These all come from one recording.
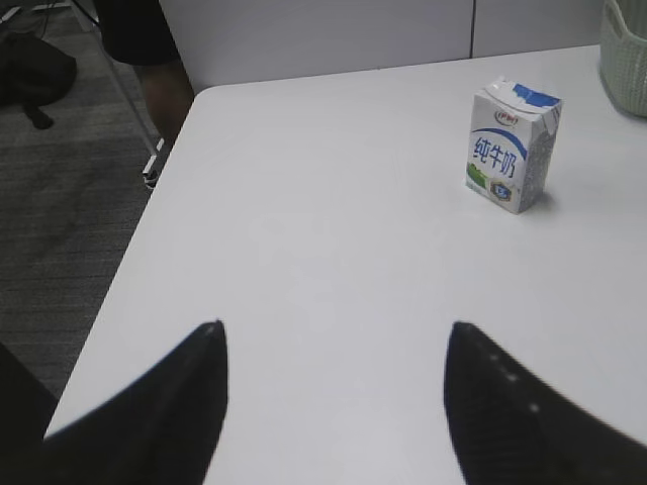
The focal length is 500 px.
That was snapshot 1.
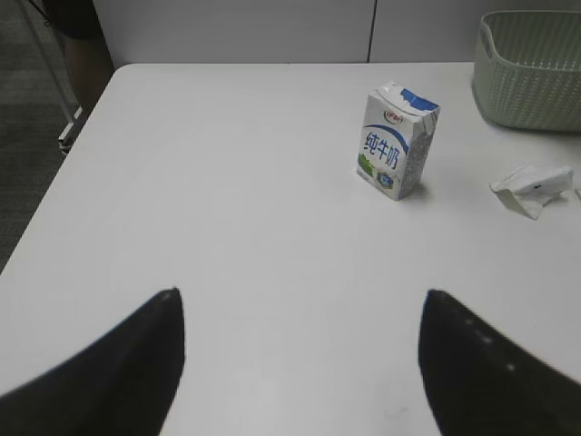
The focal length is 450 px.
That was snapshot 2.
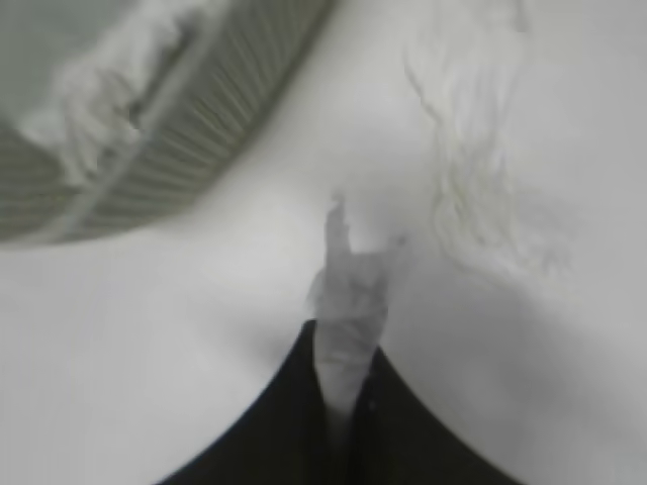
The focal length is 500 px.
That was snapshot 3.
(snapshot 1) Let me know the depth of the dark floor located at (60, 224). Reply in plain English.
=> The dark floor located at (60, 224) sits about 58.4 in away.
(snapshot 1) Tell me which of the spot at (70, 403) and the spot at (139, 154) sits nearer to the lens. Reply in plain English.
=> The nearer one is the spot at (70, 403).
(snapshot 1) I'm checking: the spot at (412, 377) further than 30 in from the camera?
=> No.
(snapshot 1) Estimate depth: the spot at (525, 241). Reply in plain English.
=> Around 17.4 in.
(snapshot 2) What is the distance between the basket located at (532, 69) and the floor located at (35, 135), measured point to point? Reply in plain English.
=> 59.9 in
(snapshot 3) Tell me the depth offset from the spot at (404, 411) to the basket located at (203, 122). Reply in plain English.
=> Around 3.4 in deeper.
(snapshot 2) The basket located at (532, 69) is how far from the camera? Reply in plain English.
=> Around 19.4 in.
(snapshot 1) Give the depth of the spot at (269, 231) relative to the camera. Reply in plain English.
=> It's 19.2 in away.
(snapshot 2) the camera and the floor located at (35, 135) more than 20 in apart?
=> Yes.
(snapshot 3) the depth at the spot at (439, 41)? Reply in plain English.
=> Close to 9.0 in.
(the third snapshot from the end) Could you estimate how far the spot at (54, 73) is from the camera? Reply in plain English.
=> The depth is 74.9 in.
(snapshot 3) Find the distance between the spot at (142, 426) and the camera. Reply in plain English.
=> Somewhere near 8.4 in.
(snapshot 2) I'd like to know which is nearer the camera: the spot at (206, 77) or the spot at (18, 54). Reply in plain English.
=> That's the spot at (206, 77).
